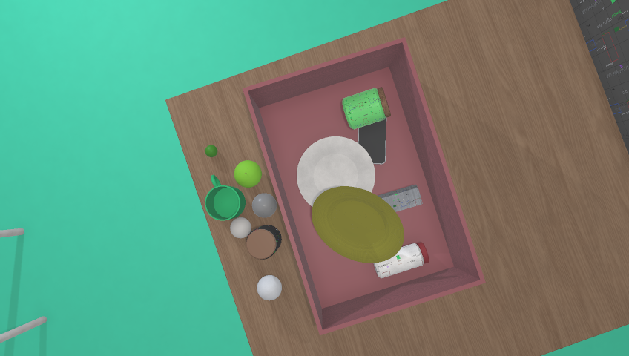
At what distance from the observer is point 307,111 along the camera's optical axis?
4.463 feet

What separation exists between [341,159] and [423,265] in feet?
1.214

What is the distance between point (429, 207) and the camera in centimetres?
134.7

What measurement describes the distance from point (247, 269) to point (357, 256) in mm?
307

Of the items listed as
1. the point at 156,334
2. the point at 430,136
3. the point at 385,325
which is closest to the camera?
the point at 430,136

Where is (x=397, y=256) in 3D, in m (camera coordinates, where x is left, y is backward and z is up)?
(-0.217, -1.285, -0.206)

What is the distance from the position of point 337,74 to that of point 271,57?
886 mm

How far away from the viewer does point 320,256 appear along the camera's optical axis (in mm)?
1344

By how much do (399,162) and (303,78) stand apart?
0.366 metres

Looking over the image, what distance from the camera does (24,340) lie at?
2.037m

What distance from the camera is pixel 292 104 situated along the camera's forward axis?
136.1 cm

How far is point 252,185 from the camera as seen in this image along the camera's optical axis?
4.287 feet

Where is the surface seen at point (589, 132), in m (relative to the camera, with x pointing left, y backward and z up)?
(-0.762, -1.355, 0.126)

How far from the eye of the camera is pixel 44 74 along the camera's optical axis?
208.1cm

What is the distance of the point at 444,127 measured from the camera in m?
1.359

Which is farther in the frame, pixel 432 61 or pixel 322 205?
pixel 432 61

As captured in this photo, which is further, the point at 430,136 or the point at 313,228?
the point at 313,228

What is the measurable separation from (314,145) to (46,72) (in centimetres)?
141.0

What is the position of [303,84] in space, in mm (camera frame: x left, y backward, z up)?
(29, -1248, 240)

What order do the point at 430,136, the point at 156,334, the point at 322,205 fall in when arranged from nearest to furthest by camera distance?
the point at 430,136, the point at 322,205, the point at 156,334

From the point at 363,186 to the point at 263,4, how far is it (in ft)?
3.695

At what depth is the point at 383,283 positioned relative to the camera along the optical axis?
1.340m

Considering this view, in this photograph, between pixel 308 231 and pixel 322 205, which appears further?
pixel 308 231
